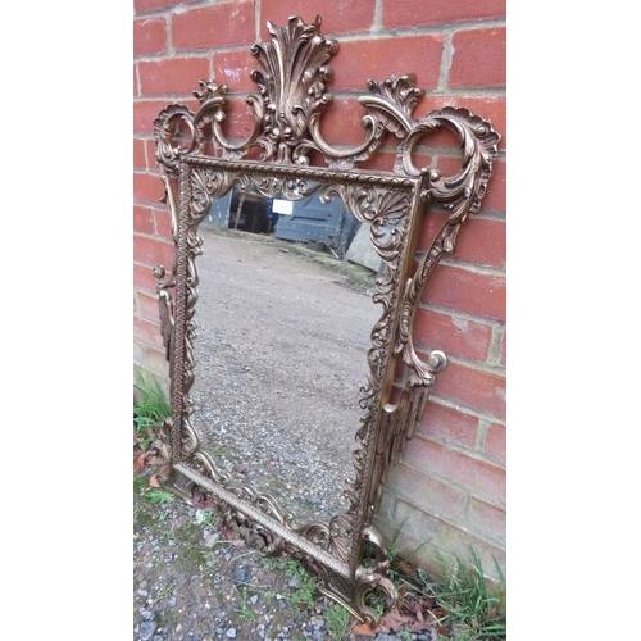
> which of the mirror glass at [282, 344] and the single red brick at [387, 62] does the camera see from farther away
The mirror glass.
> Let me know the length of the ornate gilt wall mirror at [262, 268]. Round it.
Approx. 0.87 m.
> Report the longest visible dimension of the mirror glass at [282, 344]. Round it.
Approx. 0.52 m.
